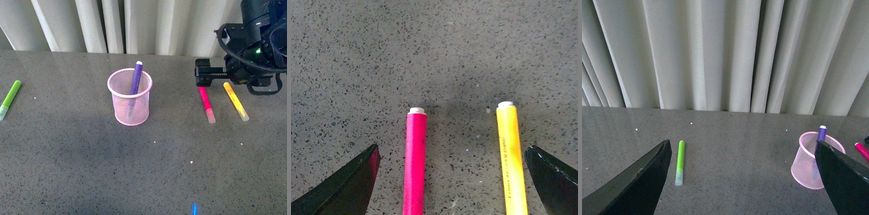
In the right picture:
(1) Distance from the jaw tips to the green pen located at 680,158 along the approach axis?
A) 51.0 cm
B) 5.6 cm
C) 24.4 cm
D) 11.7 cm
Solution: C
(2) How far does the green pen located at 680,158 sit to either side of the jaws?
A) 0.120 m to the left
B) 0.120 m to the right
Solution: A
